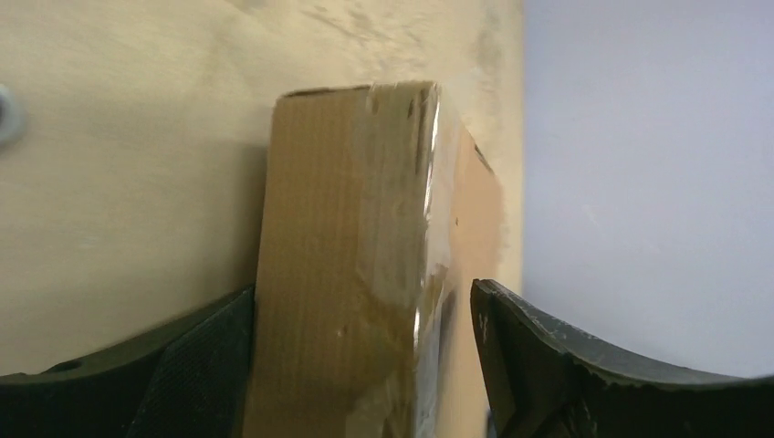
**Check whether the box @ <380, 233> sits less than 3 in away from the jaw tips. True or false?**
true

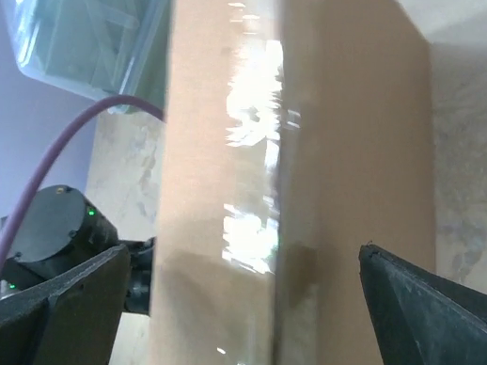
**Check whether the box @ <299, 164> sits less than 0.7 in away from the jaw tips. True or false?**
false

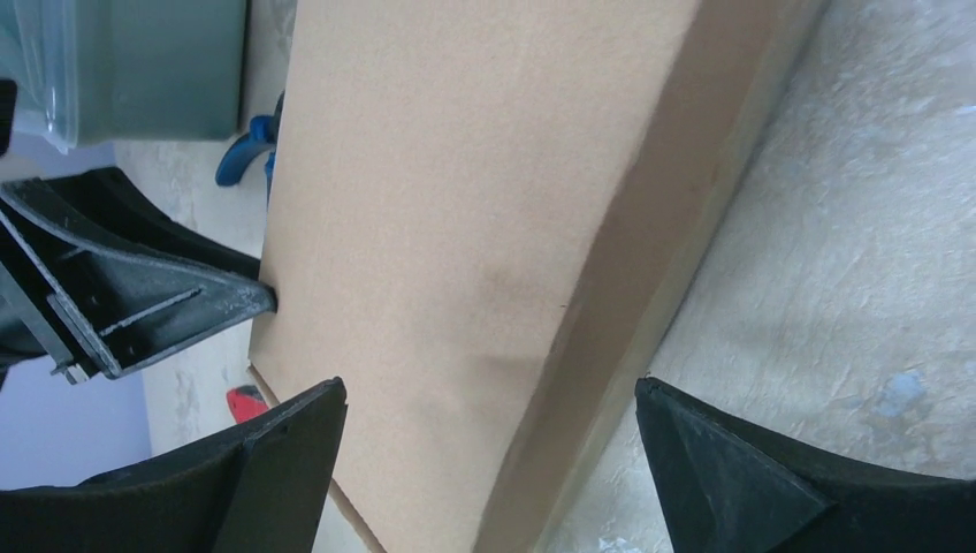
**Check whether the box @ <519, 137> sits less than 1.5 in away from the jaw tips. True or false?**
false

